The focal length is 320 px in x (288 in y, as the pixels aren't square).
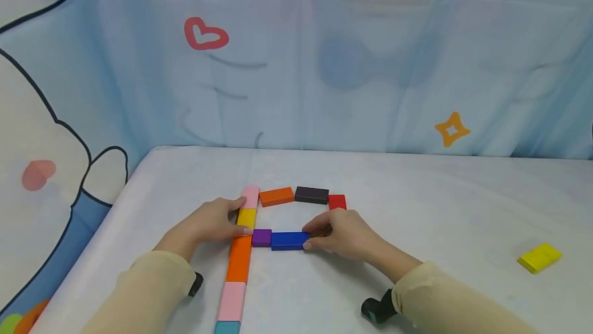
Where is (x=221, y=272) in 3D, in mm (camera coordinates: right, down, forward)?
(-113, 176, 475)

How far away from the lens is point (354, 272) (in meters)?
0.470

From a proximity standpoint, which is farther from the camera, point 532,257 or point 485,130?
point 485,130

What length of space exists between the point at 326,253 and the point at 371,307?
115 mm

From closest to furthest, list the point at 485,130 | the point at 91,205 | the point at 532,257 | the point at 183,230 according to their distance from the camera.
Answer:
1. the point at 183,230
2. the point at 532,257
3. the point at 91,205
4. the point at 485,130

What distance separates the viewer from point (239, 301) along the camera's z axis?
43.7 cm

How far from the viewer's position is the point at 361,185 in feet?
1.999

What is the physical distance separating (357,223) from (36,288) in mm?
440

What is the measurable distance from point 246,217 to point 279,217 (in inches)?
2.29

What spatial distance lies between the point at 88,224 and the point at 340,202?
1.394 ft

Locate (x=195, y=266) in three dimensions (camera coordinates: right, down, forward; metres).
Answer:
(-0.156, 0.172, 0.494)

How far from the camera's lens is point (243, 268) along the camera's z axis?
47.9 cm

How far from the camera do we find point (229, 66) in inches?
23.32

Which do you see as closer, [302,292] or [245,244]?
[302,292]

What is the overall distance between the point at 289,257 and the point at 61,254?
0.334 meters

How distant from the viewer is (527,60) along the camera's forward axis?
1.756 feet

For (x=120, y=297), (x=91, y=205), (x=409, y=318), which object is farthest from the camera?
(x=91, y=205)

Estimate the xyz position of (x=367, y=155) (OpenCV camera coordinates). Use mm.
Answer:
(152, -27, 692)

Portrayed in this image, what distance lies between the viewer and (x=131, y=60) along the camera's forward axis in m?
0.566

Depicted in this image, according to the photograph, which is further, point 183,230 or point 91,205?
point 91,205

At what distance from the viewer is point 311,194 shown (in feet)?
1.961

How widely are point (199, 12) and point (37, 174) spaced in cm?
34.7

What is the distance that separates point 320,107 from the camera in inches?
25.20
